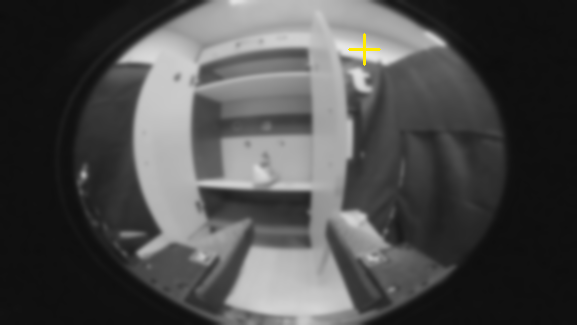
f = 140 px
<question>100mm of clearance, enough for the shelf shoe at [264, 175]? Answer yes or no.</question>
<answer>yes</answer>
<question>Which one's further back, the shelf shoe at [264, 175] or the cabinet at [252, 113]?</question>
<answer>the cabinet</answer>
